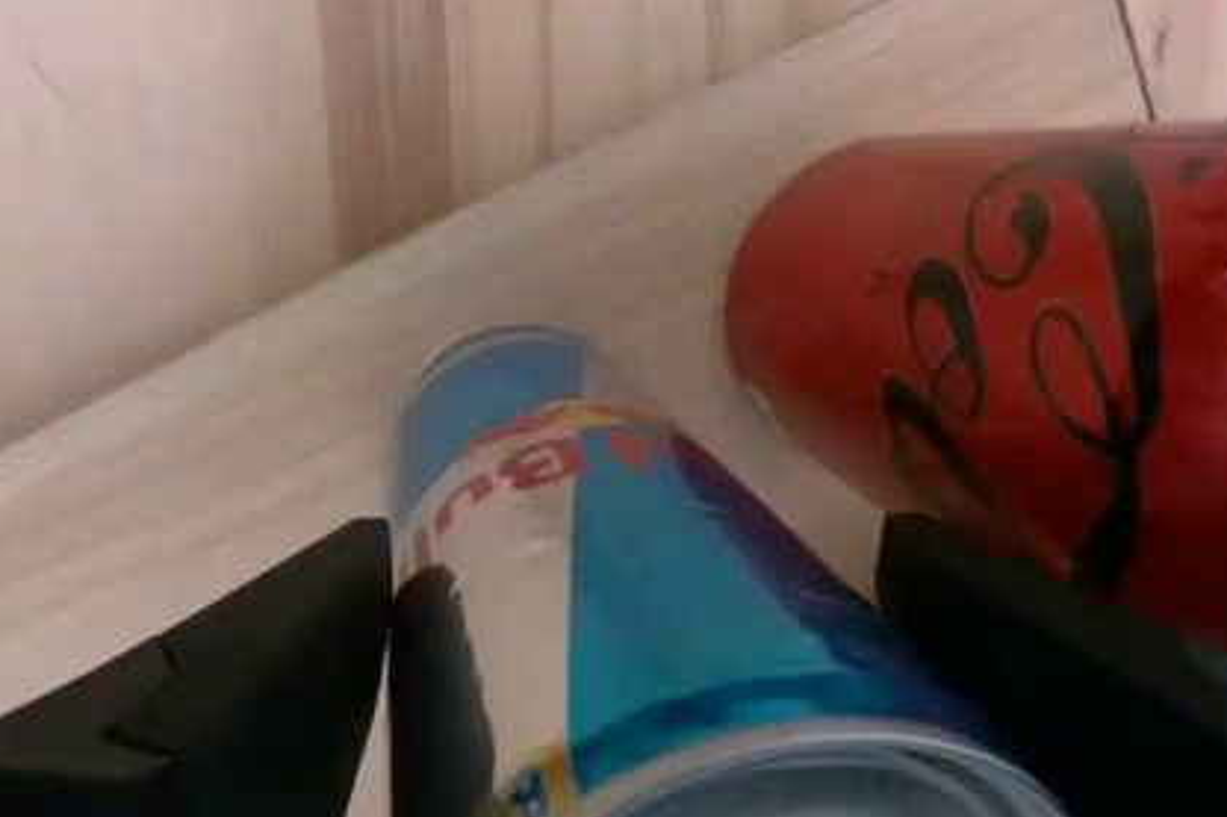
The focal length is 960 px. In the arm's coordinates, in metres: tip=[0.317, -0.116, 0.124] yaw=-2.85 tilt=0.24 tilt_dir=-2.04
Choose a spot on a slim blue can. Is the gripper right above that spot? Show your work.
Slim blue can: pixel (653, 635)
Spot straight below the gripper: (649, 549)
Gap right in the image ≈ -0.009 m
Gap up in the image ≈ 0.005 m (measured parallel to the ground, though from here the point appears below the landing spot)
Image right, in the arm's axes = (cos(yaw), sin(yaw)) = (cos(-2.85), sin(-2.85)) = (-0.958, -0.287)
Image up, in the arm's axes = (-sin(yaw), cos(yaw)) = (0.287, -0.958)
Move = gap right * image right + gap up * image up = -0.009 * (-0.958, -0.287) + 0.005 * (0.287, -0.958) = (0.010, -0.002) m
Goal = tip + move = (0.317, -0.116) + (0.010, -0.002) = (0.327, -0.118) m
Distance to move = sqrt(0.010^2 + (-0.002)^2) = 0.010 m
Lined up (within 0.02 m)? 0.010 < 0.02, so yes
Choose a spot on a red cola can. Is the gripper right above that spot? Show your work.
Red cola can: pixel (1066, 381)
Spot straight below the gripper: (649, 549)
Gap right in the image ≈ 0.039 m
Gap up in the image ≈ 0.021 m
Image right, in the arm's axes = (cos(yaw), sin(yaw)) = (cos(-2.85), sin(-2.85)) = (-0.958, -0.287)
Image up, in the arm's axes = (-sin(yaw), cos(yaw)) = (0.287, -0.958)
Move = gap right * image right + gap up * image up = 0.039 * (-0.958, -0.287) + 0.021 * (0.287, -0.958) = (-0.031, -0.031) m
Goal = tip + move = (0.317, -0.116) + (-0.031, -0.031) = (0.286, -0.147) m
Distance to move = sqrt((-0.031)^2 + (-0.031)^2) = 0.044 m
Lined up (within 0.02 m)? 0.044 >= 0.02, so no
